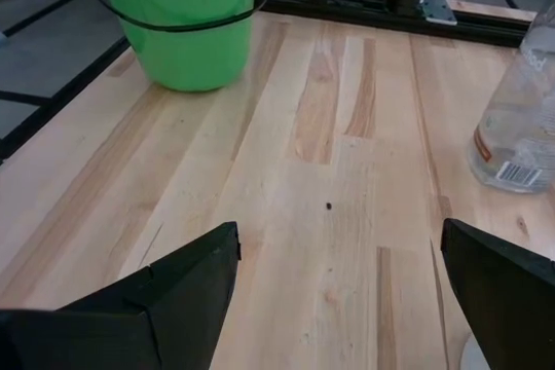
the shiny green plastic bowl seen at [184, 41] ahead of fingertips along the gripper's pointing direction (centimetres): 23.7
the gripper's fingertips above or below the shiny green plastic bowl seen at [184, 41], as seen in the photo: below
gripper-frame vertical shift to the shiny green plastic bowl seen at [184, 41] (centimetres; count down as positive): -7.0
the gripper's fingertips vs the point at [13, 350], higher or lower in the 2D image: higher
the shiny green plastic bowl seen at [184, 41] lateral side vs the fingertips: left
